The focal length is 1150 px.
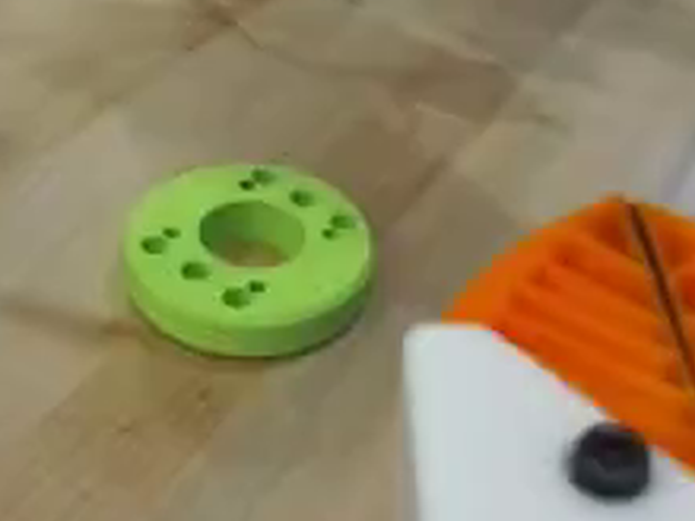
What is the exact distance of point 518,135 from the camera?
20.28 inches

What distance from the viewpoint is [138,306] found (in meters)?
0.404

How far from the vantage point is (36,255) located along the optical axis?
0.419 metres

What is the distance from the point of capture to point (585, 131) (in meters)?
0.524

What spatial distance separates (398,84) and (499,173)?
3.04 inches

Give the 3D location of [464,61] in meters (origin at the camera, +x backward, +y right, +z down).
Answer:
(-0.559, 0.058, -0.097)

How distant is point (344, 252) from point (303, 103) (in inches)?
5.08

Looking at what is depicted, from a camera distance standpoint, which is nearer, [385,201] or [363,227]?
[363,227]

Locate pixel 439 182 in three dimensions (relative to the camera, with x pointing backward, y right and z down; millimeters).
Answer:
(-481, 39, -33)

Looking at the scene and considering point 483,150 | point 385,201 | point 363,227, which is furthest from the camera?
point 483,150

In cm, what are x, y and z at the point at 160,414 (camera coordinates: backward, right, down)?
(-36.9, -5.9, 4.8)

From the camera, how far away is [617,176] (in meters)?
0.500

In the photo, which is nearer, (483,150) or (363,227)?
(363,227)

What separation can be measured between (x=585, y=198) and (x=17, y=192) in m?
0.230

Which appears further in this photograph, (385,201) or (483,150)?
(483,150)

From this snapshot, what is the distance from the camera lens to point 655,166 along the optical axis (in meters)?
0.507

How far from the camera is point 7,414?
362 millimetres

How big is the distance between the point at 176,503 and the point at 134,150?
178mm

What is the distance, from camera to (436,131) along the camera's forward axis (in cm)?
51.0

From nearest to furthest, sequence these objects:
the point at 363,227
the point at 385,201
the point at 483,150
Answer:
the point at 363,227 → the point at 385,201 → the point at 483,150

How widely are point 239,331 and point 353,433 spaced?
4.9 centimetres

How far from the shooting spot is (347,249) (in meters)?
0.410

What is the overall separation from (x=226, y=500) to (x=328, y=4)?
12.48 inches
